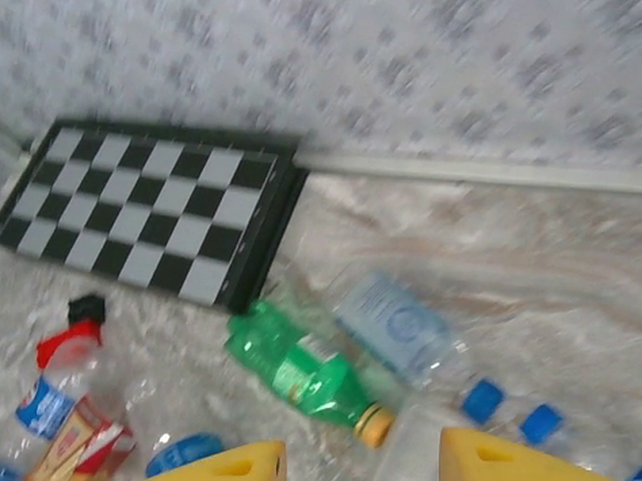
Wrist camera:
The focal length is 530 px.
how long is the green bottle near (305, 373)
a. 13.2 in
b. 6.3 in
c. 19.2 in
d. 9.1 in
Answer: b
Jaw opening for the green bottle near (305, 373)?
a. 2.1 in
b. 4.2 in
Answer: a
